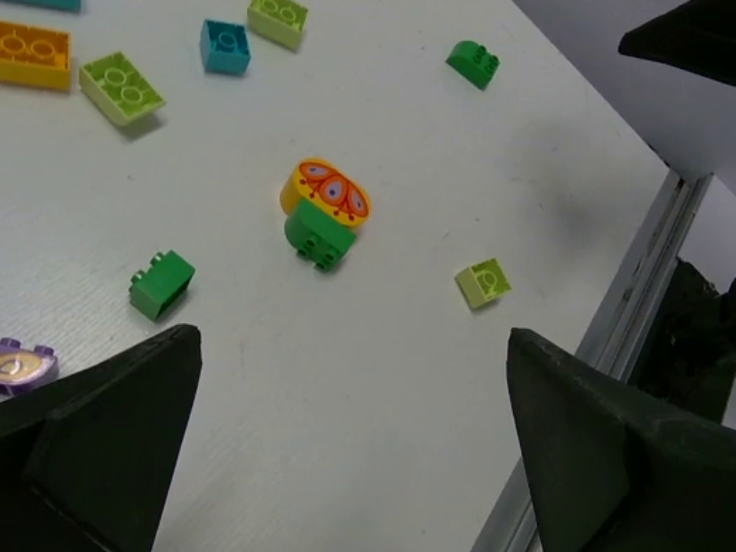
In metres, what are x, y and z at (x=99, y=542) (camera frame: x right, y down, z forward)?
(-0.047, 0.047, 0.097)

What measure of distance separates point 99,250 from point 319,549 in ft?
0.748

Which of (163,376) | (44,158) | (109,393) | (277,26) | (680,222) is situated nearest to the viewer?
(109,393)

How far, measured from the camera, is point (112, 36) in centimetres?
40.3

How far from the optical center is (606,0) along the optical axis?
657 mm

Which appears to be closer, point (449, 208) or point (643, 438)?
point (643, 438)

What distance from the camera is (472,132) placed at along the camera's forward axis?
1.773 feet

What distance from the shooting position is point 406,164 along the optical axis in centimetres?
48.6

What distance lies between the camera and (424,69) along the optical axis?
1.787 ft

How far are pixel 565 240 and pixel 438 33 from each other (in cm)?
25.2

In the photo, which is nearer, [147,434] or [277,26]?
[147,434]

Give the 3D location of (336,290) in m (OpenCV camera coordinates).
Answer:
(-0.023, 0.010, 0.408)

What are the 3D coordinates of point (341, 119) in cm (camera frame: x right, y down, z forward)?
(-2.3, -13.4, 47.2)

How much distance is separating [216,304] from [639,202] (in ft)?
1.619

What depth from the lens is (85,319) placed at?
324mm

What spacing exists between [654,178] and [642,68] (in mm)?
146

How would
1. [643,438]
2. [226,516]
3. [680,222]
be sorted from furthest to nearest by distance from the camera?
[680,222] → [226,516] → [643,438]

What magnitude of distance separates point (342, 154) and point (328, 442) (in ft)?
0.756

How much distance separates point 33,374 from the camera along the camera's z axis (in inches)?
10.88

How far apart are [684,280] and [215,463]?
51.5 cm

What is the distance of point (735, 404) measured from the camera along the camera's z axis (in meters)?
0.558

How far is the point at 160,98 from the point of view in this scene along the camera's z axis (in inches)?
14.89

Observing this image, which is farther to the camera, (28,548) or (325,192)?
(325,192)
